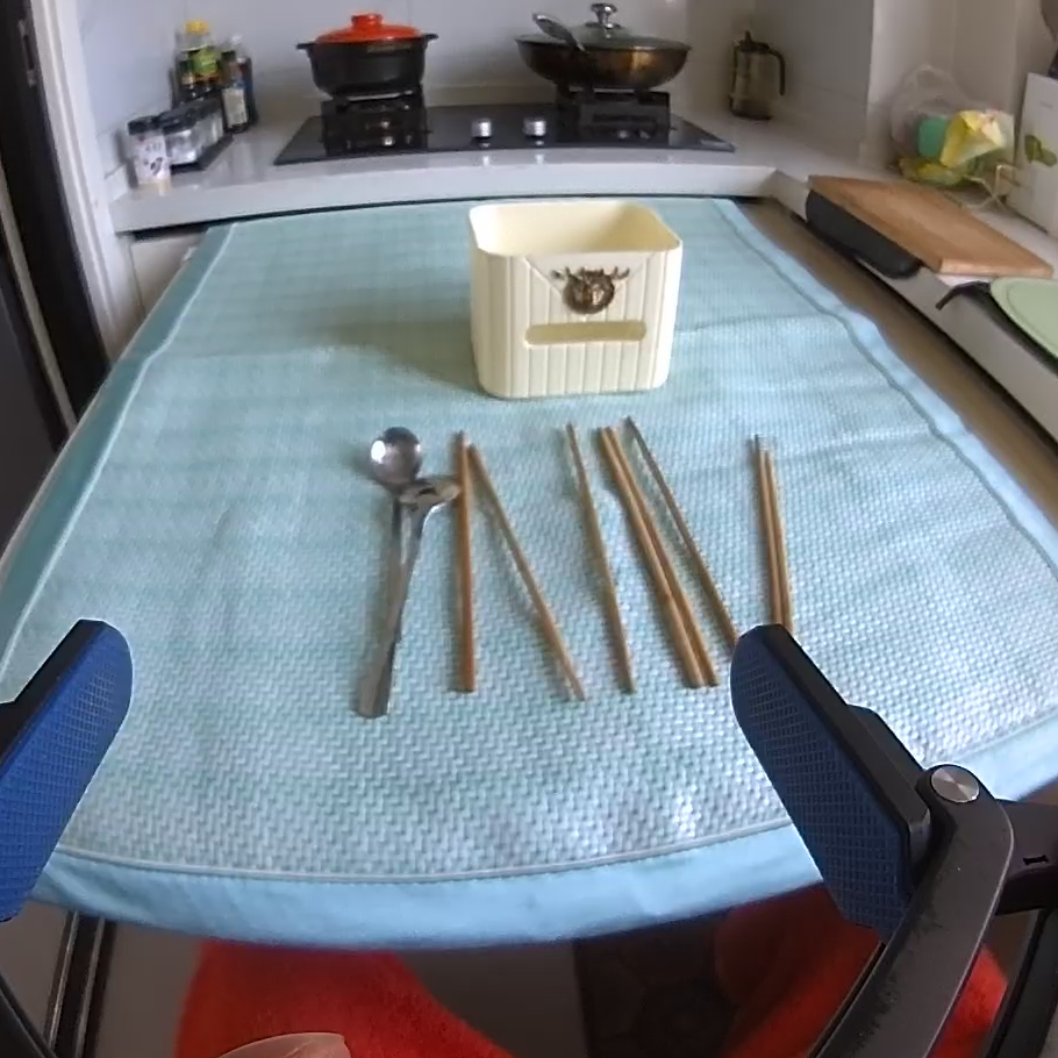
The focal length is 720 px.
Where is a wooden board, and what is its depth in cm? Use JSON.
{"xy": [928, 226], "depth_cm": 69.9}
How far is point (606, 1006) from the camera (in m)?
0.710
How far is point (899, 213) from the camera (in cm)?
74.0
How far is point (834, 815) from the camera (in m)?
0.072
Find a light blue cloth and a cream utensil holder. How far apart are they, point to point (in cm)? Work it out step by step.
Light blue cloth: at (224, 470), depth ≈ 52.5 cm
Cream utensil holder: at (576, 315), depth ≈ 53.7 cm
Offset in the image plane ≈ 29.0 cm
Depth offset = 53.7 - 52.5 = 1.2 cm
Distance = √(offset in the image plane² + depth offset²) = √(29.0² + 1.2²) = 29.0 cm
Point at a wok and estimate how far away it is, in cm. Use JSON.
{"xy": [602, 57], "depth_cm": 104.7}
